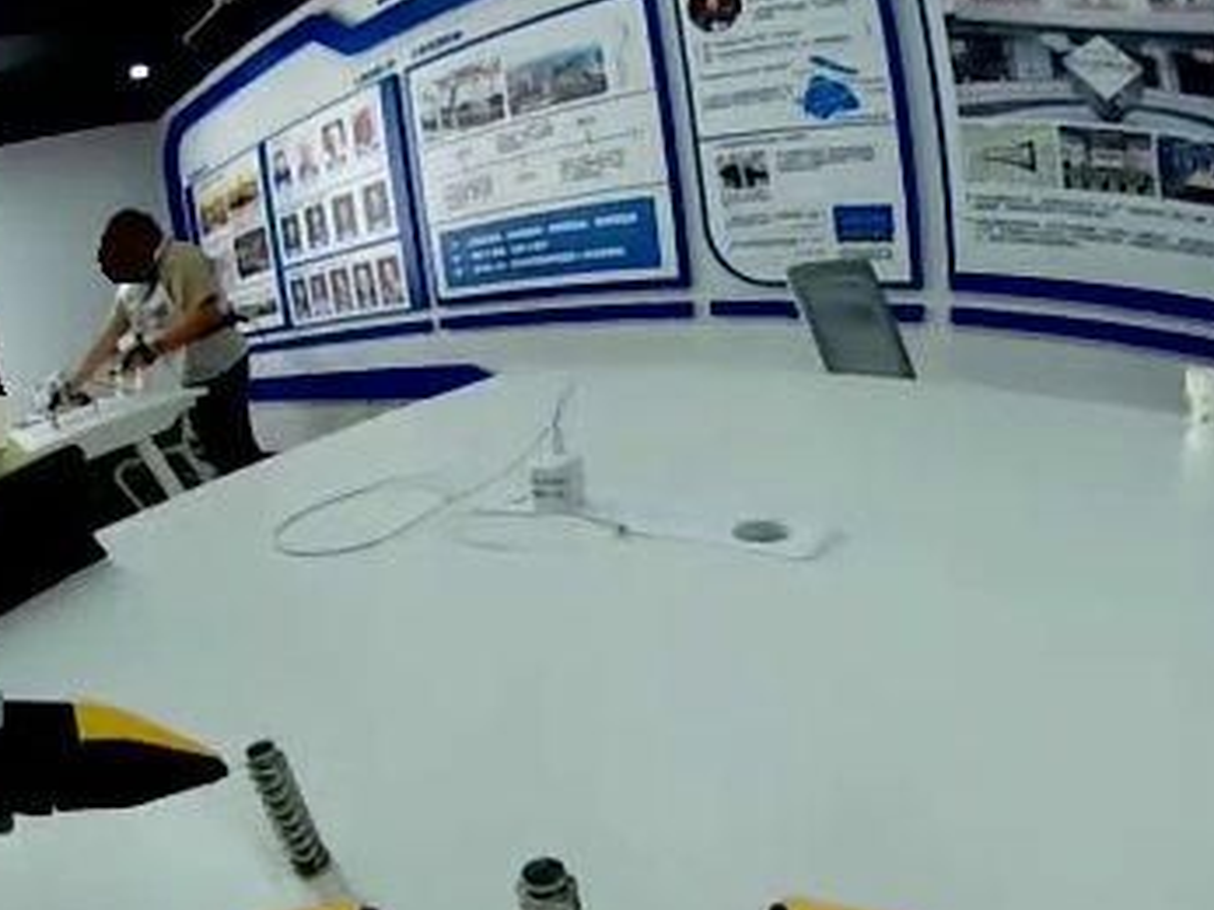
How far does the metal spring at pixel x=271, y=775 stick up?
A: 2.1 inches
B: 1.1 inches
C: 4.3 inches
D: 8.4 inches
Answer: A
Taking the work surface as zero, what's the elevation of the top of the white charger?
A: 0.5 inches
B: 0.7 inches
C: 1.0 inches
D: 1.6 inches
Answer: D
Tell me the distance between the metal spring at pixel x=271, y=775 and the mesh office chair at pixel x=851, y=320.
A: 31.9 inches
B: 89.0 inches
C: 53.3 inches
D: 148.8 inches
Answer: C
